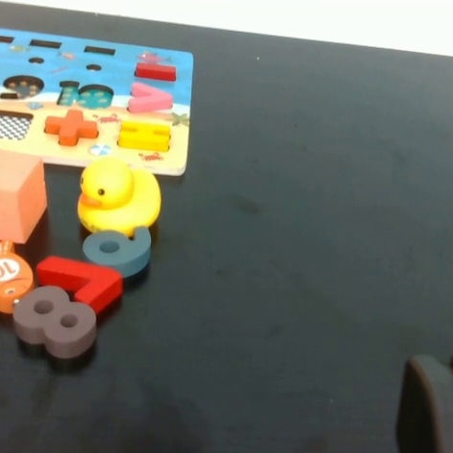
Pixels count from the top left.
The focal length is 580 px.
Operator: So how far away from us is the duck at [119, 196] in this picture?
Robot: 26.9 cm
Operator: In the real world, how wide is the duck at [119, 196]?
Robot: 4.0 cm
